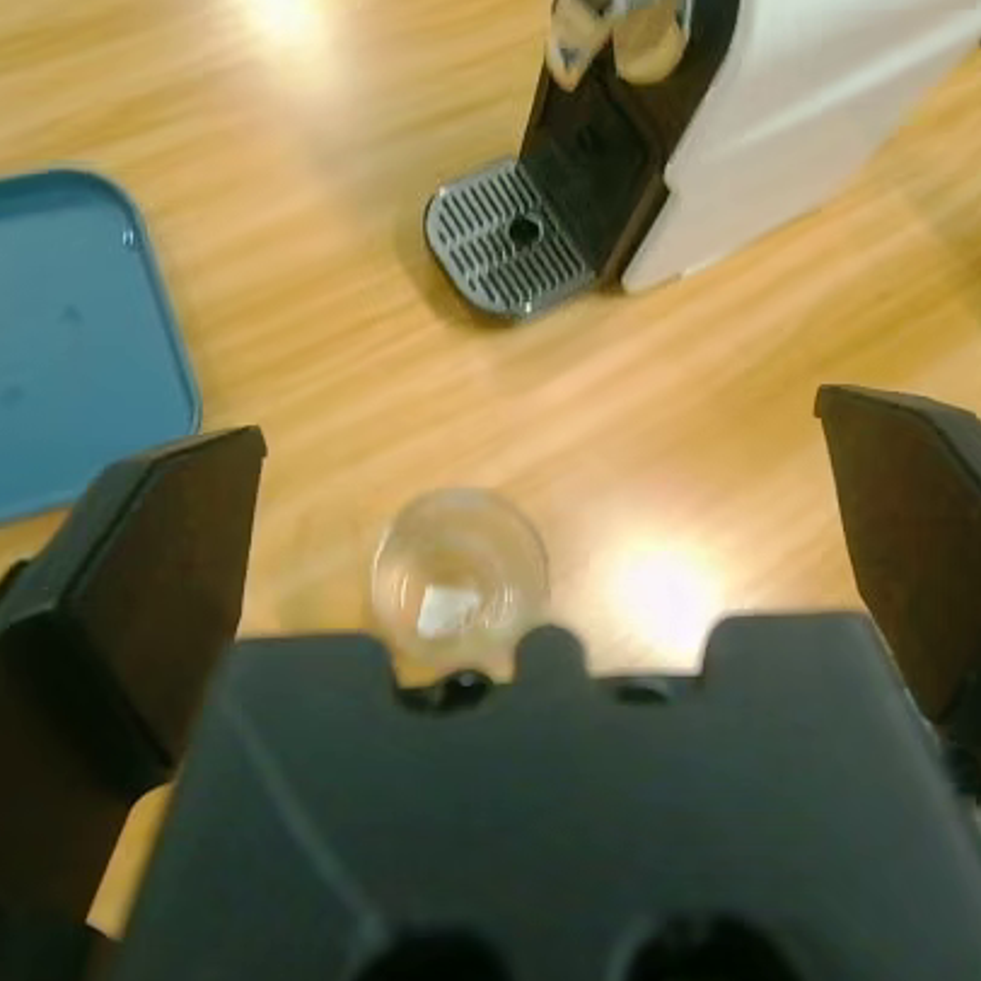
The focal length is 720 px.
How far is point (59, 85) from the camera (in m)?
0.384
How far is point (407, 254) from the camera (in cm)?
40.3
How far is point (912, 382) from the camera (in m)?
0.456
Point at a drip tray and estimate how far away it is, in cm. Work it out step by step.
Pixel: (498, 240)
Opposite edges: (458, 179), (544, 310)
Size in pixels = √((544 - 458)² + (310 - 179)²) = 157 px
True size ≈ 8.7 cm
Depth = focal length · true size / size in pixels = 720 · 8.7 / 157 = 39.9 cm
